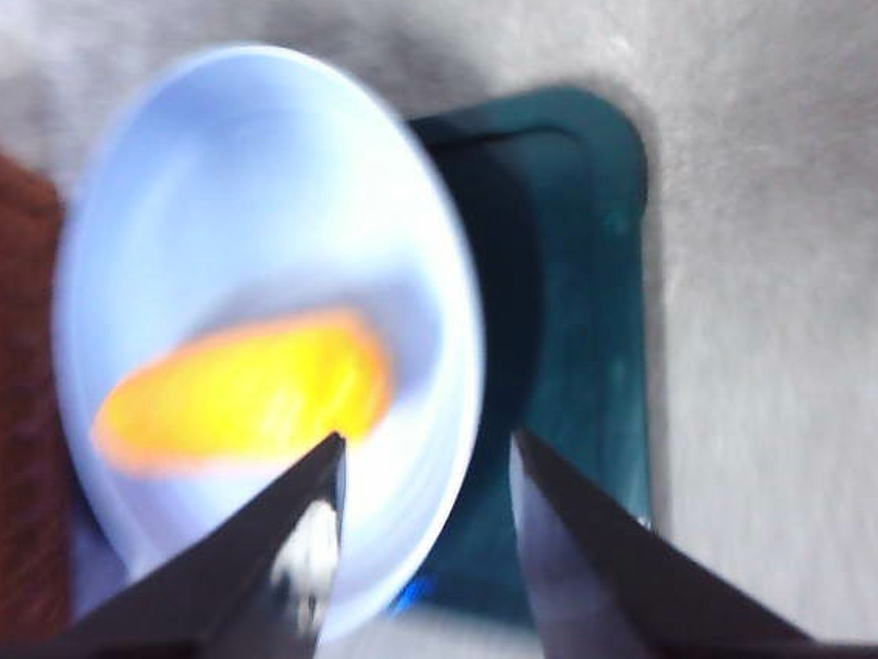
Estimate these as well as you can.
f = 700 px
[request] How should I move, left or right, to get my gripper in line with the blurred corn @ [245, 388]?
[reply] Left.
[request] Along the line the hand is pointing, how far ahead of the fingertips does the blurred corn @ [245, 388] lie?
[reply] 82 millimetres.
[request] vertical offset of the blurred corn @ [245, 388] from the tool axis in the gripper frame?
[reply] Down by 34 millimetres.
